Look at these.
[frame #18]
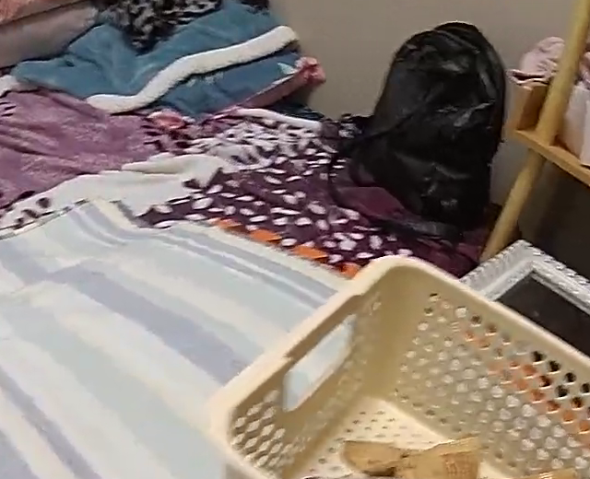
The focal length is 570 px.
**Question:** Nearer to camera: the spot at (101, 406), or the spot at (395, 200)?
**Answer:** the spot at (101, 406)

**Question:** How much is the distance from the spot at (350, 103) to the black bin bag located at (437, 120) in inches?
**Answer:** 16.1 inches

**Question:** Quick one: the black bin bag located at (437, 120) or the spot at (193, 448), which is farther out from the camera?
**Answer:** the black bin bag located at (437, 120)

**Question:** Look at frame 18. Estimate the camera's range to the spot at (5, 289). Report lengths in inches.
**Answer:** 20.3 inches

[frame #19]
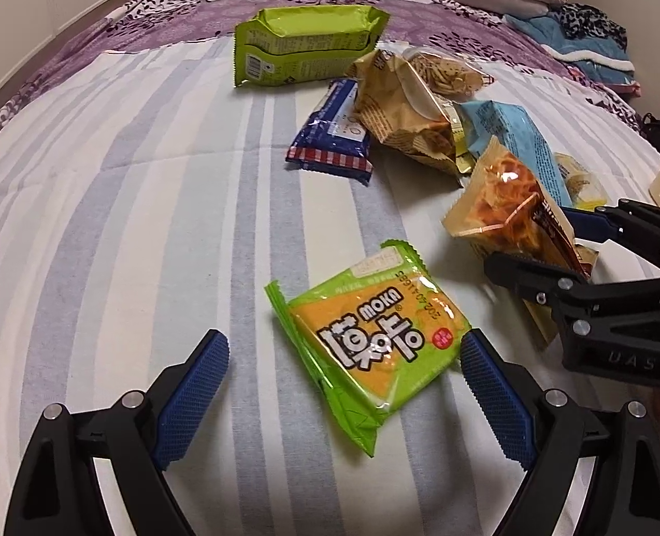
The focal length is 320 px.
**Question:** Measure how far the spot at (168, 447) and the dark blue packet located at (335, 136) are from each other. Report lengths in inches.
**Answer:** 7.4 inches

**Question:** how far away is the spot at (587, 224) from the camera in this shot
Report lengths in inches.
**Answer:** 5.7 inches

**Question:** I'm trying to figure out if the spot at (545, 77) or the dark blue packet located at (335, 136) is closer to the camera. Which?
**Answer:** the dark blue packet located at (335, 136)

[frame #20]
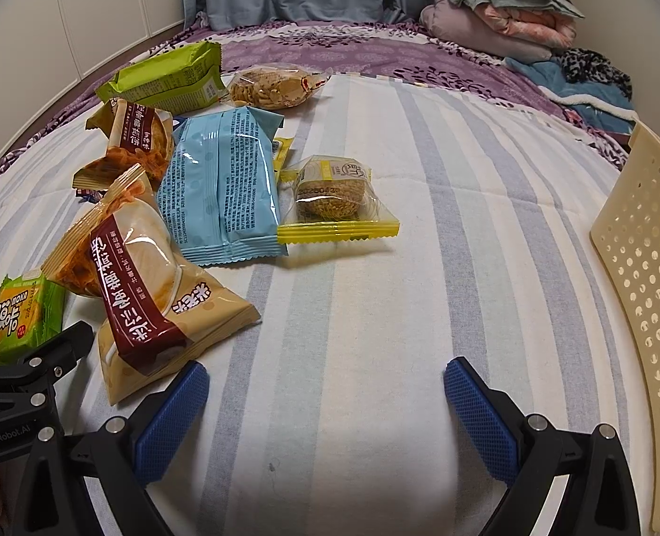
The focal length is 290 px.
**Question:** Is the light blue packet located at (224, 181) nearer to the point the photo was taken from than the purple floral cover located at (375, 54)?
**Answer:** yes

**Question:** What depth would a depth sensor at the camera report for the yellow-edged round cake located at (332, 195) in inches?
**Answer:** 5.4 inches

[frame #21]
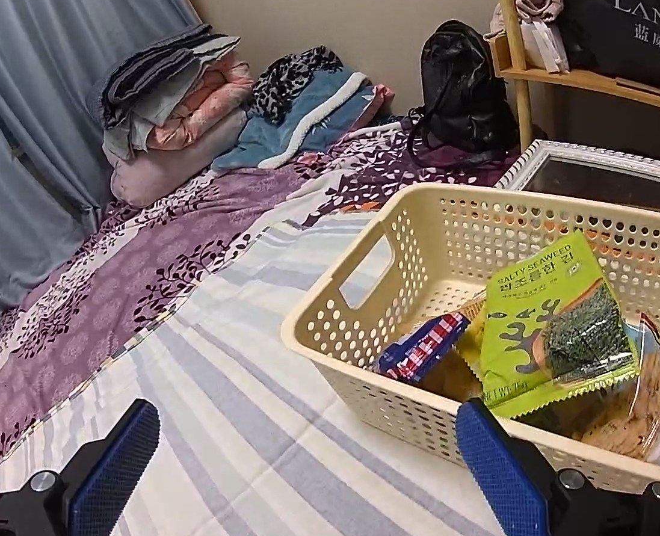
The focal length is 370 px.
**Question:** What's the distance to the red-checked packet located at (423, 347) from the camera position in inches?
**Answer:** 7.7 inches

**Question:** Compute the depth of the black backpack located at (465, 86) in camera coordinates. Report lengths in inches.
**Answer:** 27.2 inches

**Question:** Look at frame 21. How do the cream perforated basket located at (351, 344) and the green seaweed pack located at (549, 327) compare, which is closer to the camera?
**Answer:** the green seaweed pack

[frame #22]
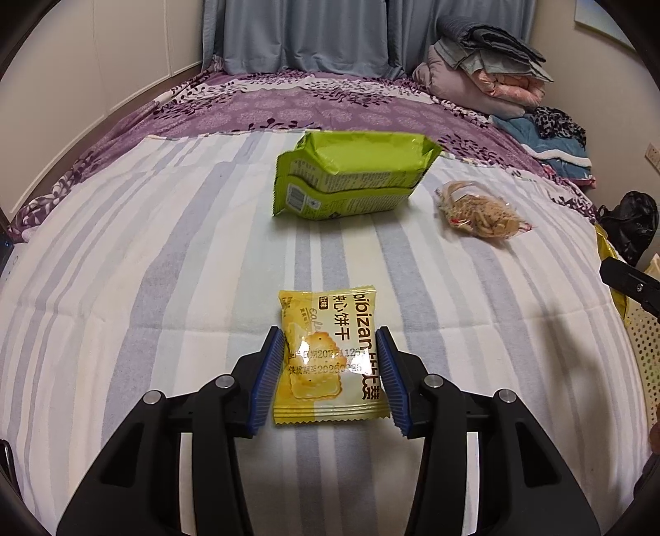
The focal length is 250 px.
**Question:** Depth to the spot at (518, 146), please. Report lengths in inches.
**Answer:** 30.0 inches

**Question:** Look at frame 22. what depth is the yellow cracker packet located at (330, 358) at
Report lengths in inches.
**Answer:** 4.4 inches

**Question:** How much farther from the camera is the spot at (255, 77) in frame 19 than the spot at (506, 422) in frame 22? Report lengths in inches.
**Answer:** 8.4 inches

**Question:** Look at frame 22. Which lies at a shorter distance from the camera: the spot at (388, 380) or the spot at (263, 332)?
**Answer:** the spot at (388, 380)

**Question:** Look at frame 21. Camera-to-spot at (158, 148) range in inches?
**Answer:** 44.6 inches

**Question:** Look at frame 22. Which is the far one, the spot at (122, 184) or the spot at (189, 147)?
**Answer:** the spot at (189, 147)

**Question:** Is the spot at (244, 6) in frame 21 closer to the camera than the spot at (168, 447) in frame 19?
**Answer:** no

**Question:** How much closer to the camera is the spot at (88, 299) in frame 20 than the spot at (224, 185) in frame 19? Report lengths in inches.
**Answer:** 2.4 inches

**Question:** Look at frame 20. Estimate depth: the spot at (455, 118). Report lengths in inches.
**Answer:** 10.4 inches

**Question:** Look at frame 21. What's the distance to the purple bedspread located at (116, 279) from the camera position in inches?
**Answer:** 34.7 inches

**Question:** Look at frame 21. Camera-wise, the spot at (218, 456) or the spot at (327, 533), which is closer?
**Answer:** the spot at (327, 533)

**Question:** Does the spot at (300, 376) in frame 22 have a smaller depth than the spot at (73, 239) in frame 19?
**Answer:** yes

